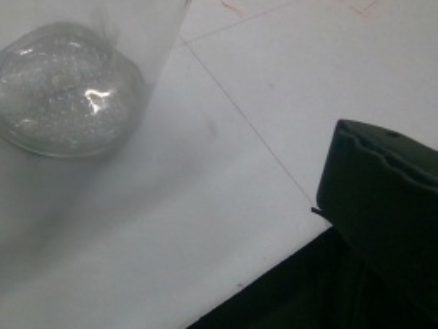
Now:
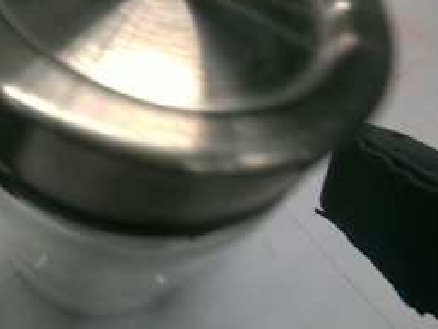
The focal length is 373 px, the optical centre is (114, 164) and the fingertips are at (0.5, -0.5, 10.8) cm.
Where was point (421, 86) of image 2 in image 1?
[378, 22]
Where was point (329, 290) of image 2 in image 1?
[257, 165]
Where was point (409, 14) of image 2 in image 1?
out of view
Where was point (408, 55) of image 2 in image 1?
out of view
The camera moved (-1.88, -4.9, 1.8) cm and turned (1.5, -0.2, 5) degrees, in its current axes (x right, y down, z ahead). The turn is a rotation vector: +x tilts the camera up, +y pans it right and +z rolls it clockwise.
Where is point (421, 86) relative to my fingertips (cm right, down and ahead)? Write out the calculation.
Match in image 1: (378, 22)
Lens distortion: small
With the camera's turn undone = (378, 22) rotated by (-1.5, 0.2, -5) degrees = (364, 10)
Disparity in y = 10 - 86 = -76 px
Pixels from centre = 10 - 164 = -154 px
Depth = (focal length * move down - pixels from centre * move ahead) / disparity = (373 * (-4.9) - (-154) * 1.8) / (-76) = (-1827.7 - (-277.2)) / (-76) = -1550.5 / (-76) = 20.4 cm
Right of the camera ~ 17.0 cm
Down from the camera ~ -4.3 cm
From the fingertips = (right, down, depth) - fingertips = (17.0, -4.3, 20.4) - (0.5, -0.5, 10.8) = (16.5, -3.8, 9.6) cm
Between the fingers? no
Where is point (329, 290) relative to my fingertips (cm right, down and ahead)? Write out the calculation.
Match in image 1: (257, 165)
Lens distortion: small
With the camera's turn undone = (257, 165) rotated by (-1.5, 0.2, -5) degrees = (258, 162)
Disparity in y = 162 - 290 = -128 px
Pixels from centre = 162 - 164 = -2 px
Depth = (focal length * move down - pixels from centre * move ahead) / disparity = (373 * (-4.9) - (-2) * 1.8) / (-128) = (-1827.7 - (-3.6)) / (-128) = -1824.1 / (-128) = 14.3 cm
Right of the camera = (x - centre x) * depth / focal length = (329 - 114) * 14.3 / 373 = 8.2 cm
Down from the camera = (y - centre y) * depth / focal length = (290 - 164) * 14.3 / 373 = 4.8 cm
From the fingertips = (right, down, depth) - fingertips = (8.2, 4.8, 14.3) - (0.5, -0.5, 10.8) = (7.7, 5.3, 3.5) cm
Between the fingers? no
